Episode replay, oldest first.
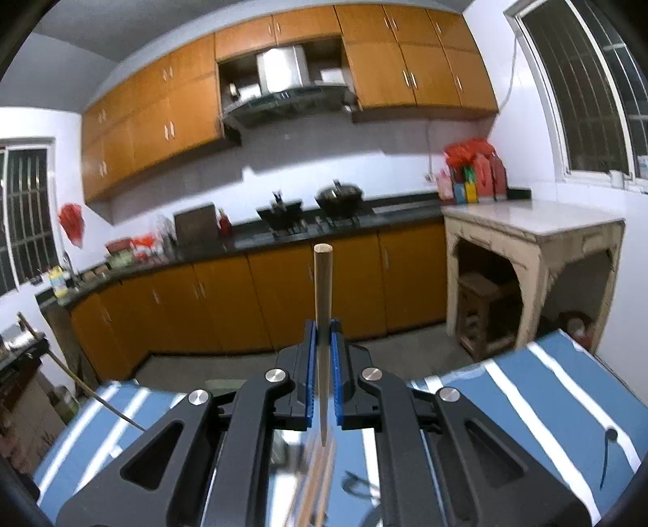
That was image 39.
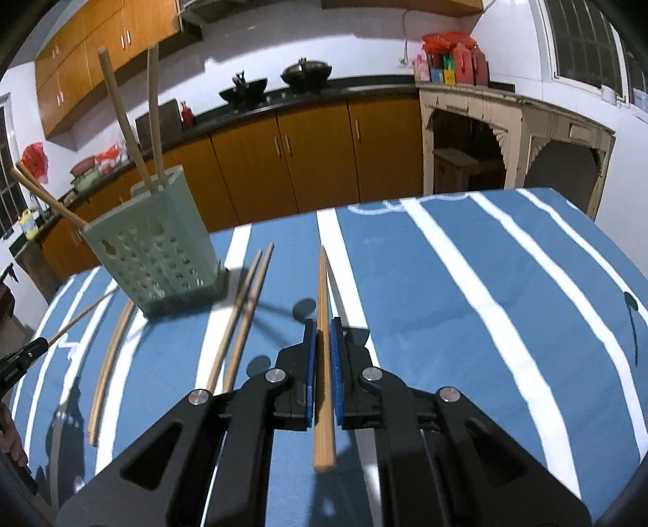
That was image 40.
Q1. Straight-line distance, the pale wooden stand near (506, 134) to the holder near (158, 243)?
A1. 0.89 metres

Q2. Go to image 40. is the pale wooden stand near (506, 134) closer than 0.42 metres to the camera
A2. no

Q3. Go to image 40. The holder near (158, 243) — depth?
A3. 0.20 metres

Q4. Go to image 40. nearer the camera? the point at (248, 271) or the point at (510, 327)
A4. the point at (510, 327)

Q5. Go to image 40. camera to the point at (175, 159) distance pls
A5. 1.18 metres

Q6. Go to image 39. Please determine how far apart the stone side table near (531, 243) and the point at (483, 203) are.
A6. 0.92 metres

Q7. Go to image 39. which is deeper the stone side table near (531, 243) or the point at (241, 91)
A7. the point at (241, 91)

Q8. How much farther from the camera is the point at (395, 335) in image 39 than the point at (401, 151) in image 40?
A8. 0.29 metres

